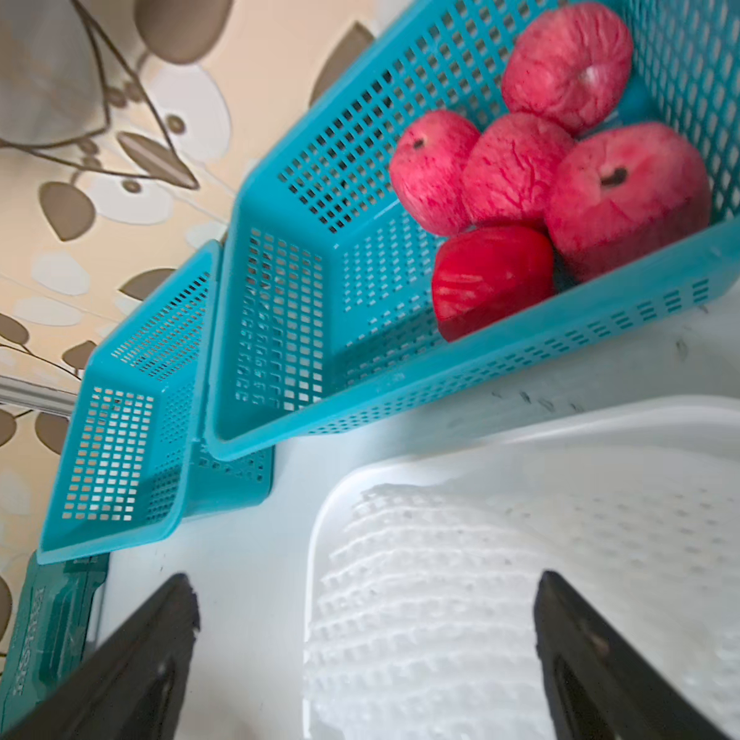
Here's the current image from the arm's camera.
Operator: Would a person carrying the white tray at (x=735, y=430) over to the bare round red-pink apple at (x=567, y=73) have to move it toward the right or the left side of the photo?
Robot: left
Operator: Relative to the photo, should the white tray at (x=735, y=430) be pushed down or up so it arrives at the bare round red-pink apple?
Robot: up
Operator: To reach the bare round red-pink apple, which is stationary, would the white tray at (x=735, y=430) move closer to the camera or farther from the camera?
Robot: farther
